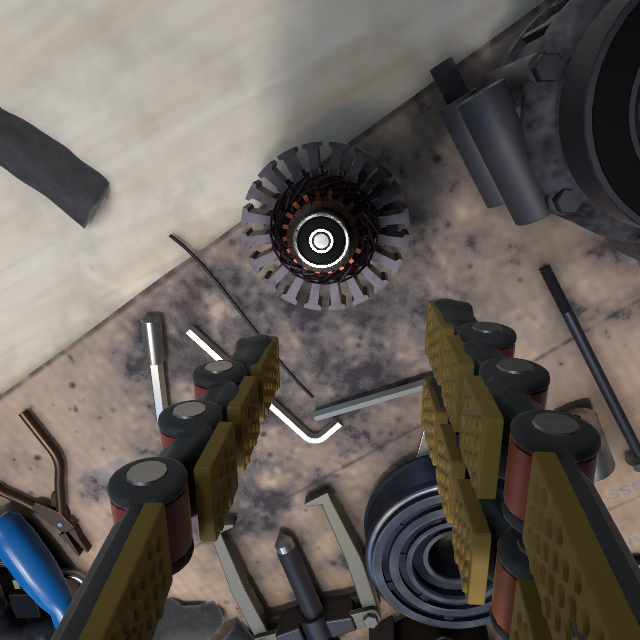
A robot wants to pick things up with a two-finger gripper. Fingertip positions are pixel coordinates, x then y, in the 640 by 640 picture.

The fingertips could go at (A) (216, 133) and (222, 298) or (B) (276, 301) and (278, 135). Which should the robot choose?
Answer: B

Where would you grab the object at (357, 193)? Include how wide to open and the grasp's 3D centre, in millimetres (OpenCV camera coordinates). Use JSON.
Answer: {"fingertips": [[291, 309], [422, 211]], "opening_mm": 90, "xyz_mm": [19, -32, 312]}

